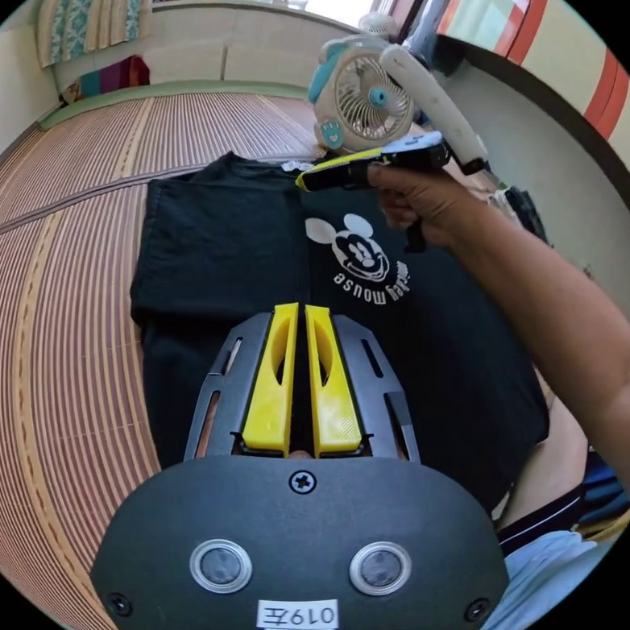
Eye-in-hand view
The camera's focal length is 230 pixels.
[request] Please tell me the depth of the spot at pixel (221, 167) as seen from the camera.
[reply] 0.374 meters or so.
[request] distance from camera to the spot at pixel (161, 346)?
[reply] The camera is 0.208 meters from the spot at pixel (161, 346).
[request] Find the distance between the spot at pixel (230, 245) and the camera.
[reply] Depth: 0.305 meters.
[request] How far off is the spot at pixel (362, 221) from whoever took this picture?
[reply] That's 0.419 meters.
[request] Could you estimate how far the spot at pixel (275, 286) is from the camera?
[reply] It's 0.295 meters away.
